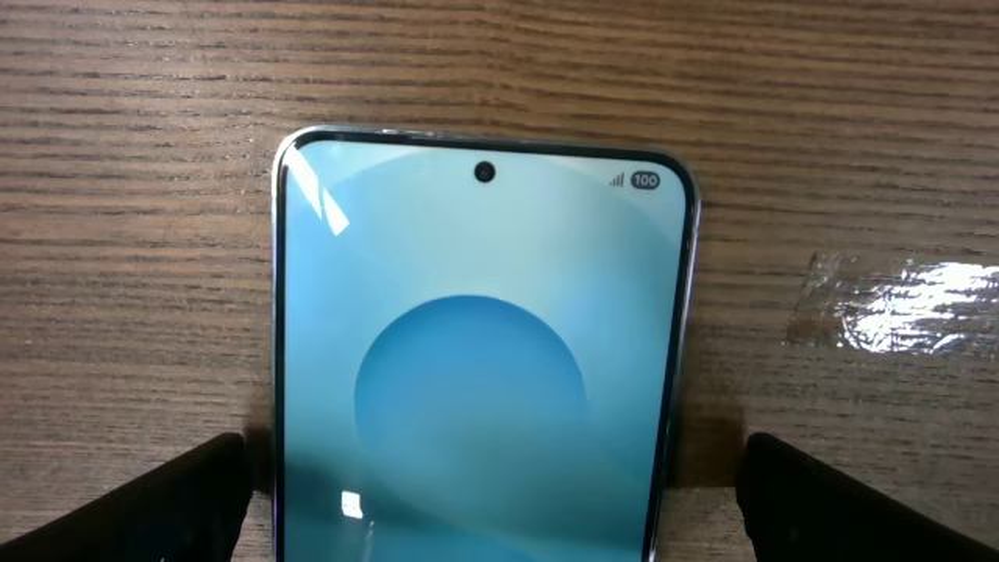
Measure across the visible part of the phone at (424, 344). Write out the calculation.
Real size ≈ 7.3 cm
Opposite edges: (273, 344), (681, 344)
Size in pixels = 681 - 273 = 408 px
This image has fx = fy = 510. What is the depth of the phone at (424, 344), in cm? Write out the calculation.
Depth = focal length * real size / size in pixels = 510 * 7.3 / 408 = 9.1 cm
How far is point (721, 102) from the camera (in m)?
0.088
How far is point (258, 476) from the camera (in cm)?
9.9
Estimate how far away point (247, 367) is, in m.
0.096
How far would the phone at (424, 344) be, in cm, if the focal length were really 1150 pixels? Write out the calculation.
Depth = focal length * real size / size in pixels = 1150 * 7.3 / 408 = 20.6 cm
